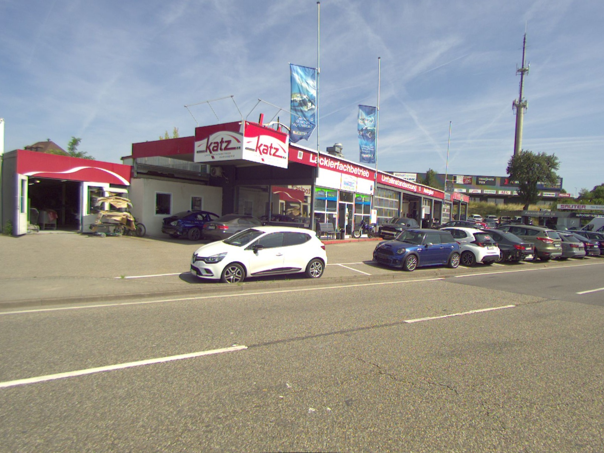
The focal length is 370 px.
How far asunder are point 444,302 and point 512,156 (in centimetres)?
8427

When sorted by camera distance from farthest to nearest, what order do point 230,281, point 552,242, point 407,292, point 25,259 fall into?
point 552,242 → point 25,259 → point 230,281 → point 407,292

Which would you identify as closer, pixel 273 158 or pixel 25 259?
pixel 25 259

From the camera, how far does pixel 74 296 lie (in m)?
7.34

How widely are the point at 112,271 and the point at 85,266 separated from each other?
1.15 meters

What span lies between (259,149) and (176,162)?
27.3 ft

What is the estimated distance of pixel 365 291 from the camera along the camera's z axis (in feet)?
29.6

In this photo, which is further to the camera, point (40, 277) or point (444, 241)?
point (444, 241)

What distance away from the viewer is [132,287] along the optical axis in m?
8.26

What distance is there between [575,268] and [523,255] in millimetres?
2345

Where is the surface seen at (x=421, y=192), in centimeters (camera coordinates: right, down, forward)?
(1155, -312, 3580)

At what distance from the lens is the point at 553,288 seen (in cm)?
988

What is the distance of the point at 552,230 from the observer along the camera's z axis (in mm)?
18641

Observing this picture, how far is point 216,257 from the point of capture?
31.5 ft

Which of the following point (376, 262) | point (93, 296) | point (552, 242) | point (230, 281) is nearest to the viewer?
point (93, 296)

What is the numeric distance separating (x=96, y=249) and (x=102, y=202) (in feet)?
19.5

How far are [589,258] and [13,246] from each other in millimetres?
25988

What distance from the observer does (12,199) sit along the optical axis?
1568cm

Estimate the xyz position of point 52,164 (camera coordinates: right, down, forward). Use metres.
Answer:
(-11.14, -2.68, 16.67)

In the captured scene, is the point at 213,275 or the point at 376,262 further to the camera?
the point at 376,262

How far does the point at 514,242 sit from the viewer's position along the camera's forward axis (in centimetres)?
1642

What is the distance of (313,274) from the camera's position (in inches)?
438

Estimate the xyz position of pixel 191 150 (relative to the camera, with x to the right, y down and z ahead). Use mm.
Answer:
(-5008, -3297, 16855)
